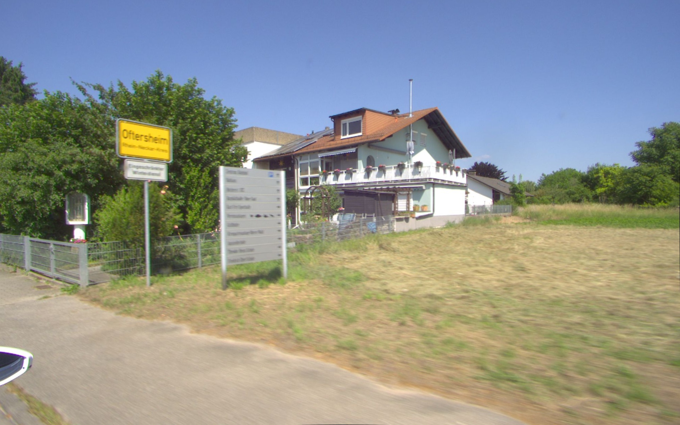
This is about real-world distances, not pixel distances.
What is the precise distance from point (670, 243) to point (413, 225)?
10497mm

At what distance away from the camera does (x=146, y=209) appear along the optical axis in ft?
26.4

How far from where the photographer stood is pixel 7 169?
9815 mm

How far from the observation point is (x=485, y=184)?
174ft

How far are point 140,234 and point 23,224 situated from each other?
5.14m

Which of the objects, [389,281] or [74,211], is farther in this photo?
[74,211]

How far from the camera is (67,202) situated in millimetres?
10357

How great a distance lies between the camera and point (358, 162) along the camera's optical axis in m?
24.8

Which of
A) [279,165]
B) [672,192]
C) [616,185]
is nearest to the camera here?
[279,165]

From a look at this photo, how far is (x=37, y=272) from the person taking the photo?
9.06m

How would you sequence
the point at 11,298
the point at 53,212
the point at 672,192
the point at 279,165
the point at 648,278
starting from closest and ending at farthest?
1. the point at 11,298
2. the point at 648,278
3. the point at 53,212
4. the point at 279,165
5. the point at 672,192

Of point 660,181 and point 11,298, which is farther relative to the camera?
point 660,181

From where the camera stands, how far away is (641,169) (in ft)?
154

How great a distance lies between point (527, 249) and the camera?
1285 cm

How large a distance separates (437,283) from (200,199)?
29.3 ft

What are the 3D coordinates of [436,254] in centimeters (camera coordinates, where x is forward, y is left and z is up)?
(1157, -320, -115)

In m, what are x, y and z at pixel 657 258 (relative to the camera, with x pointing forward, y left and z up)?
(10.48, -9.56, -1.14)

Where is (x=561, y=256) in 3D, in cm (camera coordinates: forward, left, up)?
(1088, -691, -113)

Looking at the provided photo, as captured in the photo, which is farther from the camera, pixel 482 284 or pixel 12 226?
pixel 12 226

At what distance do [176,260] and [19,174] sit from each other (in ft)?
16.7

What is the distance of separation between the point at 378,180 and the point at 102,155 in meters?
16.6

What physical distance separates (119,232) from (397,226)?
12.6 meters

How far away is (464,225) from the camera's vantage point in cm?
2178
